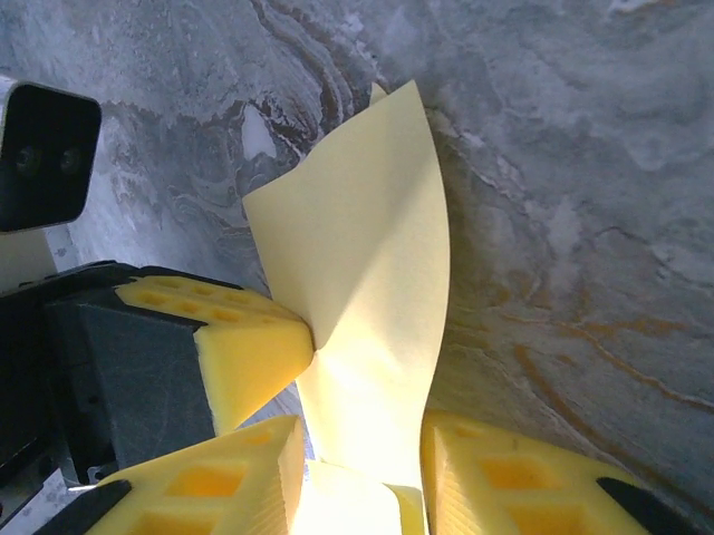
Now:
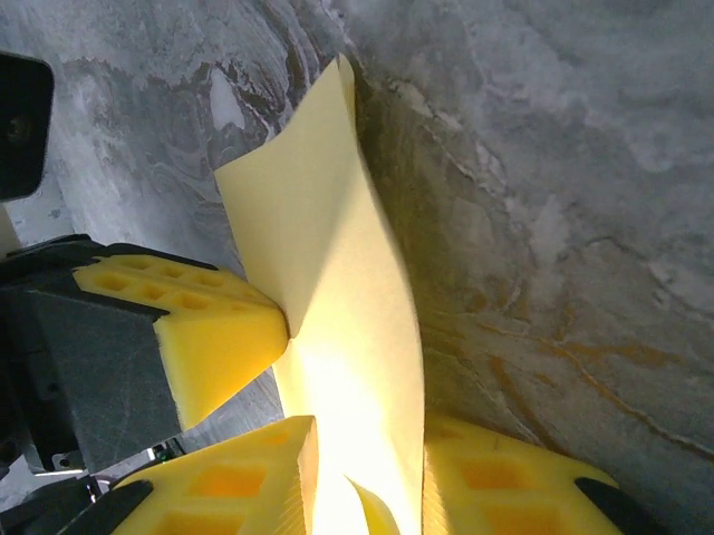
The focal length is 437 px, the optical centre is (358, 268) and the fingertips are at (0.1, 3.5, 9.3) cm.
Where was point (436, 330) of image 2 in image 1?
[463, 326]
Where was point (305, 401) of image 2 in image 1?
[330, 413]
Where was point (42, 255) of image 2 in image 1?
[83, 276]
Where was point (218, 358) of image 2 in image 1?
[251, 368]
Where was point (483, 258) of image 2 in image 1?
[506, 255]
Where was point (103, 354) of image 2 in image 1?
[144, 365]
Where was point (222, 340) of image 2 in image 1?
[256, 350]
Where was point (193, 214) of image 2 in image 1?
[217, 240]
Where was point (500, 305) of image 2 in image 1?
[522, 297]
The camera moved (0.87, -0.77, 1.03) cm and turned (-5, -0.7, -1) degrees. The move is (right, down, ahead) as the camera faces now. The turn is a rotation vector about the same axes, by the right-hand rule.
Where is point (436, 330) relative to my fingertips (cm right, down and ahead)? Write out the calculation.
Same point in image 1: (463, 326)
Lens distortion: small
With the camera's turn undone = (463, 326) rotated by (5, 0.7, 1) degrees = (467, 290)
Parallax in y = 290 - 330 = -40 px
Pixels from centre = 290 - 268 = 22 px
Depth = (focal length × move down - pixels from centre × move ahead) / parallax = (437 × (-0.77) - 22 × 1.03) / (-40) = (-336.49 - 22.66) / (-40) = -359.15 / (-40) = 9.0 cm
Right of the camera = (x - centre x) × depth / focal length = (436 - 358) × 9.0 / 437 = 1.6 cm
Down from the camera = (y - centre y) × depth / focal length = (330 - 268) × 9.0 / 437 = 1.3 cm
From the fingertips = (right, down, depth) - fingertips = (1.6, 1.3, 9.0) - (0.1, 3.5, 9.3) = (1.5, -2.2, -0.3) cm
Would closing now pinch that exact spot? no
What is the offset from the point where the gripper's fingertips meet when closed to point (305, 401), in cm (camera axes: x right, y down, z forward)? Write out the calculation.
Same point in image 1: (330, 413)
Lens distortion: small
With the camera's turn undone = (330, 413) rotated by (5, 0.7, 1) degrees = (334, 371)
Parallax in y = 371 - 401 = -30 px
Pixels from centre = 371 - 268 = 103 px
Depth = (focal length × move down - pixels from centre × move ahead) / parallax = (437 × (-0.77) - 103 × 1.03) / (-30) = (-336.49 - 106.09) / (-30) = -442.58 / (-30) = 14.8 cm
Right of the camera = (x - centre x) × depth / focal length = (305 - 358) × 14.8 / 437 = -1.8 cm
Down from the camera = (y - centre y) × depth / focal length = (401 - 268) × 14.8 / 437 = 4.5 cm
From the fingertips = (right, down, depth) - fingertips = (-1.8, 4.5, 14.8) - (0.1, 3.5, 9.3) = (-1.9, 1.0, 5.5) cm
Would closing now pinch that exact spot? no
